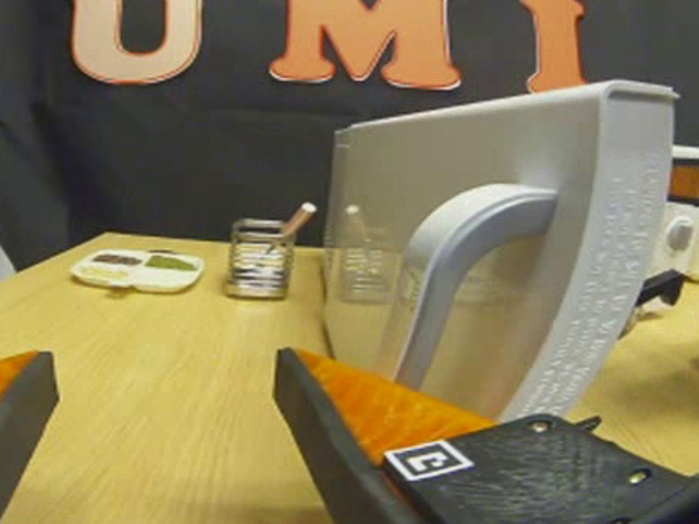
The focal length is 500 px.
depth check: the small white dish at column 138, row 270 beyond the spot at column 72, row 336? Answer yes or no. -> yes
How much is the distance from the table at column 161, row 465 to the small white dish at column 138, row 270? In centimeters, please. -> 39.4
Does the spot at column 380, row 495 or the table at column 161, row 465 sit farther from the camera? -> table at column 161, row 465
Would the spot at column 17, row 319 be farther from the viewpoint than the spot at column 393, row 491? Answer yes or no. -> yes
Going by depth from the camera, is the spot at column 305, row 330 the nearer one relative to the spot at column 265, row 57? Answer yes or no. -> yes
What is the depth value of the spot at column 59, row 500? In centimeters, please. -> 20.1
For the log: distance between the spot at column 265, row 57 and the spot at column 72, row 336? In centimeters, please. -> 71.3
Between the spot at column 17, row 319 and the spot at column 393, row 491, how far is it? In centimeters, please. -> 46.4
